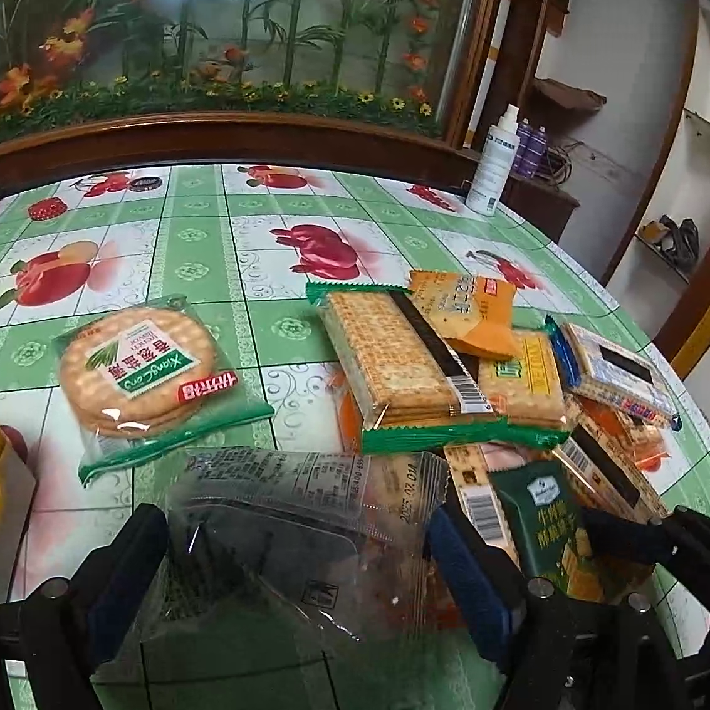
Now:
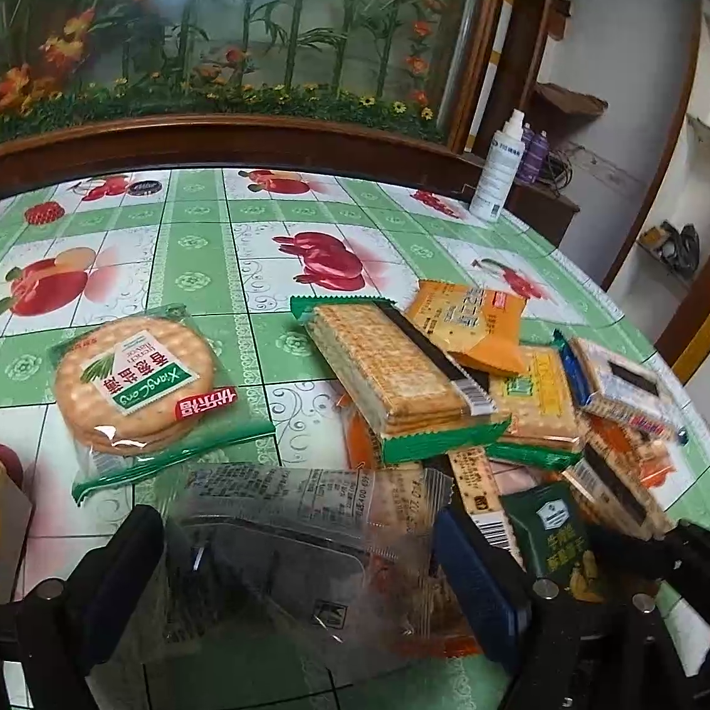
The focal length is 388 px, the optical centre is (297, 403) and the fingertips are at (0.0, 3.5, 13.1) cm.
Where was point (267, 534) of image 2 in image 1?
[261, 516]
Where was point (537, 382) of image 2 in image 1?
[526, 364]
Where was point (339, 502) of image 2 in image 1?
[334, 484]
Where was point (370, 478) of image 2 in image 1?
[365, 461]
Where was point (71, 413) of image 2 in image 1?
[76, 397]
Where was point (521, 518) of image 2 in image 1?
[510, 493]
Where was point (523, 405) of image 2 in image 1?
[511, 386]
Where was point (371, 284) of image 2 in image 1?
[366, 274]
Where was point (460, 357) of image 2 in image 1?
[455, 343]
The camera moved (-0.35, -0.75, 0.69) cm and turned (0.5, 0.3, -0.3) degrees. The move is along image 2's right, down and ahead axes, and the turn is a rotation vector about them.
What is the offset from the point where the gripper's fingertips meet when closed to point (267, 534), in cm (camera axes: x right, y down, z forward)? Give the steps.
Match in image 1: (261, 516)
Lens distortion: too large to triangulate
Depth ~ 11.5 cm
Right of the camera ~ -0.9 cm
Down from the camera ~ 4.1 cm
From the fingertips = (right, down, depth) - fingertips = (-0.9, 4.1, 11.5) - (0.0, 3.5, 13.1) = (-0.9, 0.6, -1.6) cm
Between the fingers? yes
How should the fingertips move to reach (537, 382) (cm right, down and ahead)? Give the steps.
Match in image 1: (526, 364)
Lens distortion: too large to triangulate
Depth ~ 17.4 cm
Right of the camera ~ 12.6 cm
Down from the camera ~ -1.1 cm
From the fingertips = (right, down, depth) - fingertips = (12.6, -1.1, 17.4) - (0.0, 3.5, 13.1) = (12.6, -4.6, 4.3) cm
Between the fingers? no
